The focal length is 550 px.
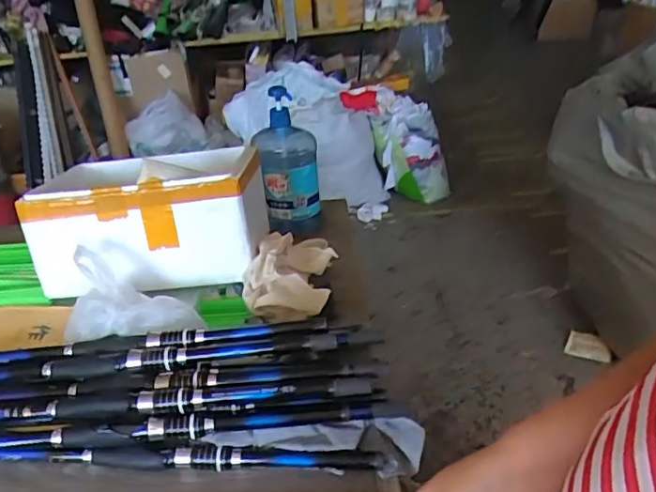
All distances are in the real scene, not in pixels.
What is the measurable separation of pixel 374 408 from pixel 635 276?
1.405 metres

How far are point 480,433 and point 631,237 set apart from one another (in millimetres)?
741

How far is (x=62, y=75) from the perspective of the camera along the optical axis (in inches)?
100.53

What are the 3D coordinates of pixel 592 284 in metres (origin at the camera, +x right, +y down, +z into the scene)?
(0.912, 0.132, 1.991)

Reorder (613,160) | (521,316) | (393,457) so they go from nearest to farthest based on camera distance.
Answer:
1. (393,457)
2. (613,160)
3. (521,316)

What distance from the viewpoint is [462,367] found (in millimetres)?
1864

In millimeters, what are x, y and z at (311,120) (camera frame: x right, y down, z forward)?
(-87, -627, 2770)

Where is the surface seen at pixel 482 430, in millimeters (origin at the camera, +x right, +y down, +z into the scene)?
(442, 530, 1628)

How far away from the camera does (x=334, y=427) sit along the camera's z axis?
62.9 centimetres

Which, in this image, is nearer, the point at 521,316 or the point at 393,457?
the point at 393,457

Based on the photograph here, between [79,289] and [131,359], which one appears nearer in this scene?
[131,359]

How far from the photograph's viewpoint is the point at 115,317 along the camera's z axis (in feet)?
2.292

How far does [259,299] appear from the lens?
2.556ft

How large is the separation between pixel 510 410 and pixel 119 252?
1.330 meters

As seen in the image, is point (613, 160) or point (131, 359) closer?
point (131, 359)

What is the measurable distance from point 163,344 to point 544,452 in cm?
44.4

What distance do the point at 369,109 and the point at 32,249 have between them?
231.1cm

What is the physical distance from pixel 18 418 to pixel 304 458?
1.118ft

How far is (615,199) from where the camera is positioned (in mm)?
1776

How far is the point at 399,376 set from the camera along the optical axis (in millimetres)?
1763

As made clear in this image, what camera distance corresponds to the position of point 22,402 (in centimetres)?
65.6

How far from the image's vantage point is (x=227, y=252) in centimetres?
80.3

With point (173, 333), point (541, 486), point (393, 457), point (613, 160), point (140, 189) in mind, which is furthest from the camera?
point (613, 160)
